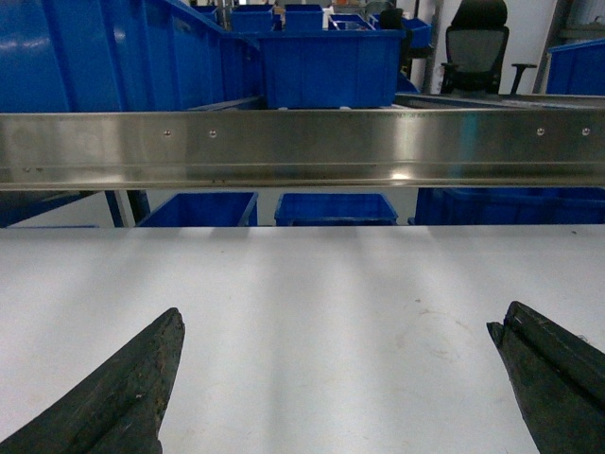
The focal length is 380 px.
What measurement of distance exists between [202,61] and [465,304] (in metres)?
0.619

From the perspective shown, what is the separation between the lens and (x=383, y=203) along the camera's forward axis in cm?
148.5

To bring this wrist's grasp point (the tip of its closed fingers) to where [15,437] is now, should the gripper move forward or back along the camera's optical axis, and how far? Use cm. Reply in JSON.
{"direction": "back", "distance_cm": 3.9}

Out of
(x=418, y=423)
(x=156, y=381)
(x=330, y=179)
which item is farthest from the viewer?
(x=330, y=179)

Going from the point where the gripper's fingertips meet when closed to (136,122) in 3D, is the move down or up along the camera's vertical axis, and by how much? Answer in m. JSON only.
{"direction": "up", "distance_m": 0.160}

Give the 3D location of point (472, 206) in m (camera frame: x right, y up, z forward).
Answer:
(0.347, 0.064, 0.838)

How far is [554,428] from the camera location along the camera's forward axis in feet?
0.276

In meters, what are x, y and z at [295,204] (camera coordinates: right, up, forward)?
(-0.071, 0.122, 1.505)

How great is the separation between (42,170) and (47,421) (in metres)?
0.538

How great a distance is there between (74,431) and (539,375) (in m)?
0.095

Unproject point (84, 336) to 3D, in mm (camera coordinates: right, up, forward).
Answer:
(-234, -103, 388)

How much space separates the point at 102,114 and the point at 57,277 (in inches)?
8.27

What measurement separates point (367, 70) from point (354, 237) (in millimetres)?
553

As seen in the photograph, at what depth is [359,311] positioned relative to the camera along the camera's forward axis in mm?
418

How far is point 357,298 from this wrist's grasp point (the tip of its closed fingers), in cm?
34.3

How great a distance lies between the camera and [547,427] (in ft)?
0.286

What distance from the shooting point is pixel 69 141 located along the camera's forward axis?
47.0cm

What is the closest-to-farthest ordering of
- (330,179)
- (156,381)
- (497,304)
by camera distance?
(156,381)
(497,304)
(330,179)

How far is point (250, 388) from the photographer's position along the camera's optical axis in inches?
13.00

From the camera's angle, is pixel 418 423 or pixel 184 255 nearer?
pixel 418 423

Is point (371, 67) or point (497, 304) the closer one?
point (497, 304)

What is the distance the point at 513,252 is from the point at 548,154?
0.441 ft

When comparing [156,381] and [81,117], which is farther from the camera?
[81,117]

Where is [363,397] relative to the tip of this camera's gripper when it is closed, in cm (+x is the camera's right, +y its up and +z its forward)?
(3.3, -11.5, 22.3)

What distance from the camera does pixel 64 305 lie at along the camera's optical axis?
0.428 m

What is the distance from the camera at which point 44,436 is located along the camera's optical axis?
6.1 cm

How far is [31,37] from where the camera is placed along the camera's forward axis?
1.439 ft
